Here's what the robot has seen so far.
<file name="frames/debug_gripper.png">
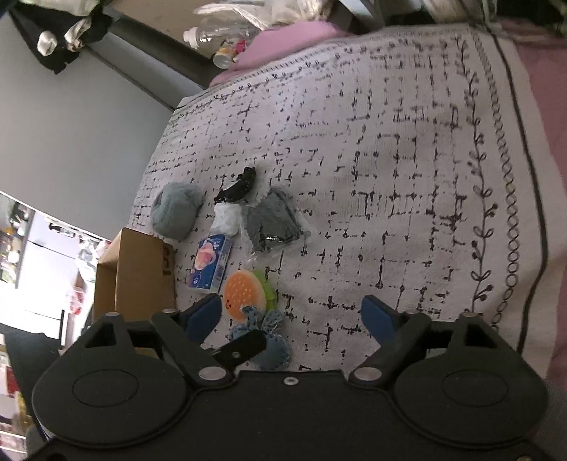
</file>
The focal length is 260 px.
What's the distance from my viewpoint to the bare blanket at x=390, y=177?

240 mm

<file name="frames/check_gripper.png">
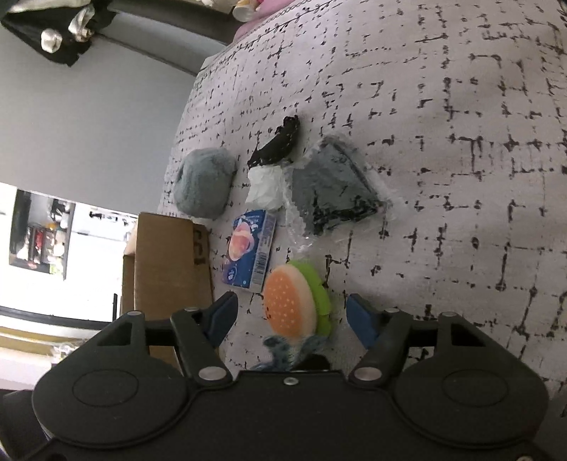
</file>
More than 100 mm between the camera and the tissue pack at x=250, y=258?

Yes

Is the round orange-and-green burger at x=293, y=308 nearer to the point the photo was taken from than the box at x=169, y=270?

Yes

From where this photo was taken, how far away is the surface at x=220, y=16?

492 mm

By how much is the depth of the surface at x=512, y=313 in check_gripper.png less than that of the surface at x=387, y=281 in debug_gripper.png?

112 mm

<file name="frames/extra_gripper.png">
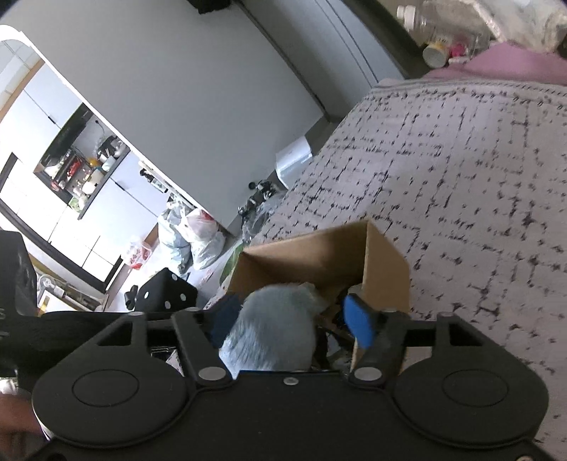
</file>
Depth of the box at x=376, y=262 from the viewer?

178 mm

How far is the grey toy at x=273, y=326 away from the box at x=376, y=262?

89 mm

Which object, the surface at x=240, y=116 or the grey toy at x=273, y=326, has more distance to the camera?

The surface at x=240, y=116

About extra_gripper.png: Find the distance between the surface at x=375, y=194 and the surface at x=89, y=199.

2452 mm

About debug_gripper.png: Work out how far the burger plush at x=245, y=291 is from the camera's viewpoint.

249 mm

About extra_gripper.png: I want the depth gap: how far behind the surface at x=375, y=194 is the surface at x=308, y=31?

664 mm

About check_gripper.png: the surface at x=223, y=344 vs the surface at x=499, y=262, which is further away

The surface at x=223, y=344

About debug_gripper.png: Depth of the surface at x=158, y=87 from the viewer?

1280 mm

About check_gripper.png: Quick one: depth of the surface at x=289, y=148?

238 mm

